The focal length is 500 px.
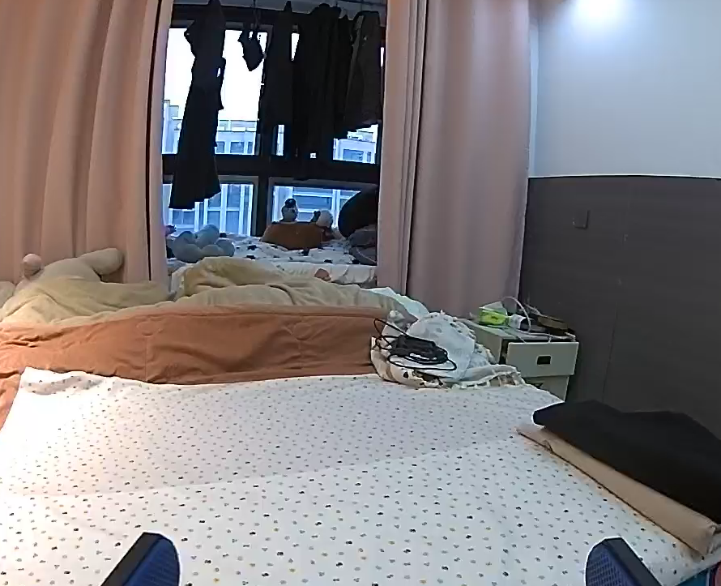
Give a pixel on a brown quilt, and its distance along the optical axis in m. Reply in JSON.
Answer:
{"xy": [59, 360], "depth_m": 1.022}

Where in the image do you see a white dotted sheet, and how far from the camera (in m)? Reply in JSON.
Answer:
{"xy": [261, 498], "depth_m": 0.570}

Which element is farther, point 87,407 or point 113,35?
point 113,35

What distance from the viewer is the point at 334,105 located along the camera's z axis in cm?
245.8

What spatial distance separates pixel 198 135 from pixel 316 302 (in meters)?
1.365

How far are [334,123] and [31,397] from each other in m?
2.018

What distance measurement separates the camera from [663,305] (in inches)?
63.11

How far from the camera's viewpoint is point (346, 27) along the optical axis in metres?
2.393

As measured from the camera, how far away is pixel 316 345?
1.228 metres

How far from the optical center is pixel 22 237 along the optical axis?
1.603m

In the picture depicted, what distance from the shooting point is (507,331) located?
6.393 feet

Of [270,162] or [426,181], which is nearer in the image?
[426,181]

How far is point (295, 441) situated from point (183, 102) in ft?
6.947

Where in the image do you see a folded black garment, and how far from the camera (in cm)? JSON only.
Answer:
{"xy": [666, 453], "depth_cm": 57.0}

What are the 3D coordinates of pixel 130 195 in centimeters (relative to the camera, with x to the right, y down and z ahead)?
(-86.4, -40.2, 173.2)

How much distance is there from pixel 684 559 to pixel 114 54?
2191 millimetres

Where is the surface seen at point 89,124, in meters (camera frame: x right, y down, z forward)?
(-1.059, -0.721, 1.699)

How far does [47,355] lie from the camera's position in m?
1.017

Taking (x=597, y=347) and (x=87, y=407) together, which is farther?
(x=597, y=347)

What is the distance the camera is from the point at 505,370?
114.6cm
